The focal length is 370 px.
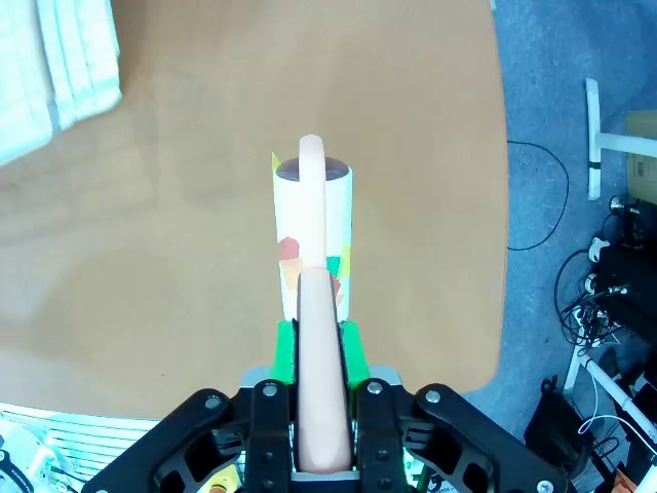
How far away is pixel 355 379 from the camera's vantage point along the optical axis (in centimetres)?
11.1

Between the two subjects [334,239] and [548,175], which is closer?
[334,239]

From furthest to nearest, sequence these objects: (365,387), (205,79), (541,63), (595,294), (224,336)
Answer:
(595,294) > (541,63) > (224,336) > (205,79) > (365,387)

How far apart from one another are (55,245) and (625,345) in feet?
7.492

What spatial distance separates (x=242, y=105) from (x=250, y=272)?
18.3 centimetres

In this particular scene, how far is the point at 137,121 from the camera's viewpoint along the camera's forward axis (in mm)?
356

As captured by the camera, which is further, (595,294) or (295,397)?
(595,294)

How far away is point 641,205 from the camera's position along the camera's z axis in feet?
3.705

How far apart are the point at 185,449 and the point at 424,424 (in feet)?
0.215

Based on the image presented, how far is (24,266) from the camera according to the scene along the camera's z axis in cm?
40.1

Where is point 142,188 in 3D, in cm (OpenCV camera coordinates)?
(-21.0, -7.4, 37.9)

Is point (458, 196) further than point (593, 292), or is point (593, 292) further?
point (593, 292)

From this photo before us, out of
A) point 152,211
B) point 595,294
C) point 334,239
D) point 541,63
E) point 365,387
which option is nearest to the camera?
point 365,387

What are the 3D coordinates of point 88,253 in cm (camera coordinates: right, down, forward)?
(-30.1, -0.1, 39.9)

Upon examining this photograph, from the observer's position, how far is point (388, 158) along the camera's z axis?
380 mm

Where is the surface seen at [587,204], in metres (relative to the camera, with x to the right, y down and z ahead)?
(1.040, -0.199, 1.240)

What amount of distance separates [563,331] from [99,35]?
180.8 cm

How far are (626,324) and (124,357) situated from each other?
1.586 metres

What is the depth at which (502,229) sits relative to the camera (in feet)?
1.331

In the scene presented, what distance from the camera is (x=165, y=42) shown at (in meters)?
0.331

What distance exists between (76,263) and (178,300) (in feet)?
0.495

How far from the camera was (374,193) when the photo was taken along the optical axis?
391 millimetres

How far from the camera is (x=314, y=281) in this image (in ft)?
0.530
